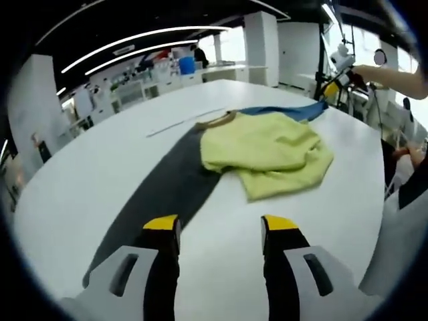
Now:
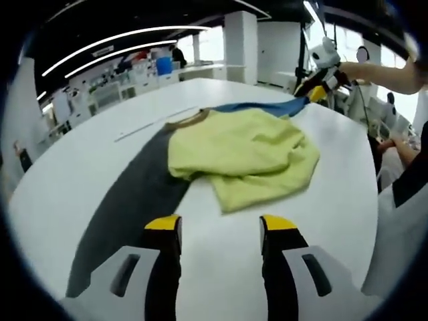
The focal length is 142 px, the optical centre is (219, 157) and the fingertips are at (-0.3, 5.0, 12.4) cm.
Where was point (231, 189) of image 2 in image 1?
[256, 182]
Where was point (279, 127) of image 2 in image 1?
[299, 130]
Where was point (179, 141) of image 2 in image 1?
[210, 139]
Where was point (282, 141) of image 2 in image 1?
[301, 143]
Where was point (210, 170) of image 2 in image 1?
[239, 165]
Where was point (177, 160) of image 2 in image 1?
[209, 155]
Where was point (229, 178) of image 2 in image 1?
[255, 172]
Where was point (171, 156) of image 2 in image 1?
[204, 152]
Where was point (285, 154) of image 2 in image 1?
[302, 154]
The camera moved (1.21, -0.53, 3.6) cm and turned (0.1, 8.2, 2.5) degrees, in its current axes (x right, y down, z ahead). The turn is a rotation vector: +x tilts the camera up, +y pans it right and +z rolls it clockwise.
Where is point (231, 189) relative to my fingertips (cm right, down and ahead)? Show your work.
Same point in image 1: (256, 182)
Lens distortion: small
Corrected for the turn = (256, 182) rotated by (-0.1, -8.2, -2.5) degrees = (236, 180)
Shift in y = 180 - 189 = -9 px, too small to triangulate
Depth by eye ~ 18.3 cm
Right of the camera = (x - centre x) * depth / focal length = (231 - 219) * 18.3 / 142 = 1.5 cm
Down from the camera = (y - centre y) * depth / focal length = (189 - 157) * 18.3 / 142 = 4.1 cm
From the fingertips = (right, down, depth) - fingertips = (1.5, 4.1, 18.3) - (-0.3, 5.0, 12.4) = (1.8, -0.9, 5.9) cm
Is that point where the fingertips would close? no
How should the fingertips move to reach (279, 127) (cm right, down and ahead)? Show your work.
Same point in image 1: (299, 130)
Lens distortion: too large to triangulate
Depth by eye ~ 26.8 cm
Right of the camera ~ 12.1 cm
Down from the camera ~ -6.1 cm
From the fingertips = (right, down, depth) - fingertips = (12.1, -6.1, 26.8) - (-0.3, 5.0, 12.4) = (12.4, -11.1, 14.4) cm
Is that point where the fingertips would close? no
